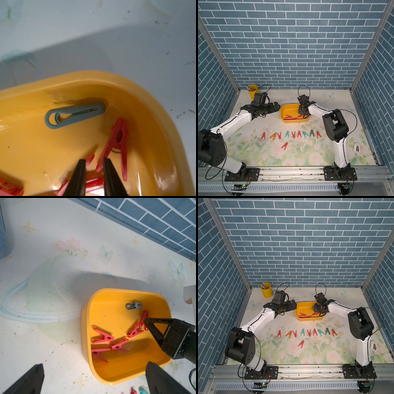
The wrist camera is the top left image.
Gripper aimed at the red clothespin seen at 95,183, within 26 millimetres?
no
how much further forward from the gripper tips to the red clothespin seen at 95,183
around 0.4 inches
